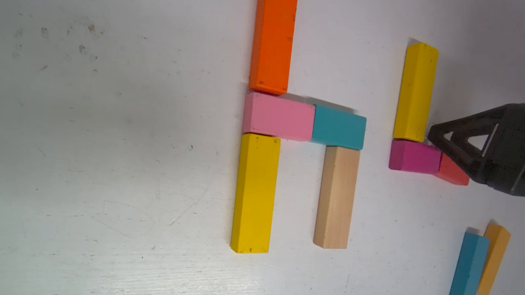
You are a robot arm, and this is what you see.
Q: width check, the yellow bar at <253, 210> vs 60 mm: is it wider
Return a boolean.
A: false
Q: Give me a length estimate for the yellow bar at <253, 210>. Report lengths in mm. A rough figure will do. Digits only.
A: 88
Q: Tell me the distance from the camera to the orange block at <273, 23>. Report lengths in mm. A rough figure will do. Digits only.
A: 198
